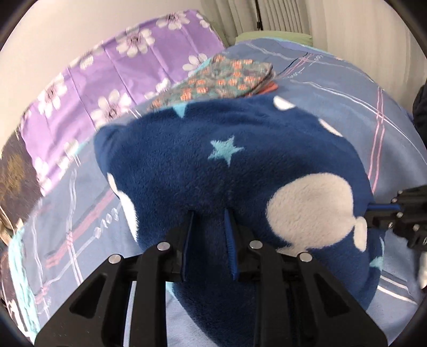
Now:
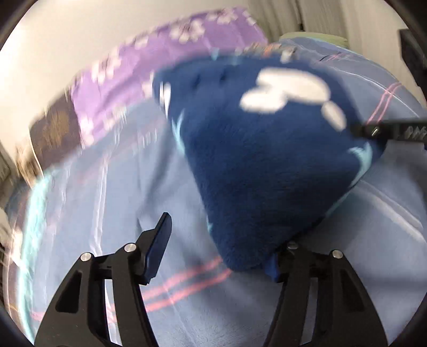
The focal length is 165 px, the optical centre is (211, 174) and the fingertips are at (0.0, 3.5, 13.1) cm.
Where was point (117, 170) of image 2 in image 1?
[86, 253]
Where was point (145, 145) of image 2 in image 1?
[106, 223]
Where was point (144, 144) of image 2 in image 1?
[105, 222]
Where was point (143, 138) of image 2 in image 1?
[102, 214]
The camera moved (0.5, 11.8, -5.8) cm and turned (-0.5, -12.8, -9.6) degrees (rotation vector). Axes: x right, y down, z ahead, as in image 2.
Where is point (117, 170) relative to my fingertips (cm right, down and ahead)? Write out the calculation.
Match in image 1: (86, 253)
Lens distortion: too large to triangulate
Estimated depth ≈ 28.3 cm
Right of the camera ≈ -18.5 cm
Down from the camera ≈ -0.8 cm
Offset = (right, down, depth) - fingertips = (-18.5, -0.8, 28.3) - (0.0, 3.5, 13.1) = (-18.5, -4.3, 15.2) cm
Between the fingers? no
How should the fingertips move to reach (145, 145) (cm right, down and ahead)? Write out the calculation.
Match in image 1: (106, 223)
Lens distortion: too large to triangulate
Estimated depth ≈ 29.7 cm
Right of the camera ≈ -12.9 cm
Down from the camera ≈ -5.5 cm
Offset = (right, down, depth) - fingertips = (-12.9, -5.5, 29.7) - (0.0, 3.5, 13.1) = (-12.9, -9.0, 16.6) cm
Between the fingers? no
